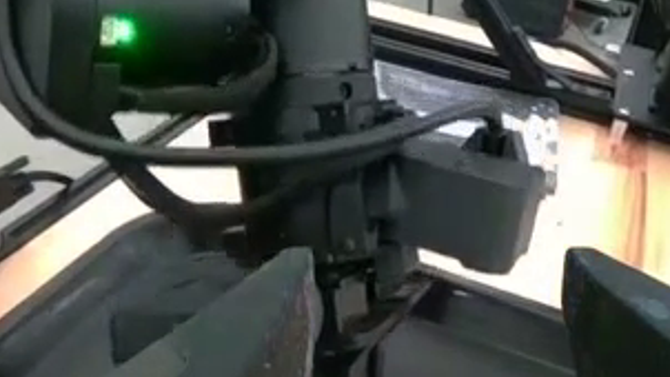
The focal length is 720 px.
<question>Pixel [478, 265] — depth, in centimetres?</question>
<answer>22.9 centimetres</answer>
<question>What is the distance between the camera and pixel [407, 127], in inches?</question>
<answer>9.0 inches</answer>
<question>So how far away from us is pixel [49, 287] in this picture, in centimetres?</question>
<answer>34.5 centimetres</answer>
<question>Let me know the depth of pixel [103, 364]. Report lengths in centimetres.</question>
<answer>33.8 centimetres</answer>
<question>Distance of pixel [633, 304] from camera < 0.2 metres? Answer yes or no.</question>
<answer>yes</answer>
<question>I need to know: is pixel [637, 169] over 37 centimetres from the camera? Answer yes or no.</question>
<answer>yes</answer>
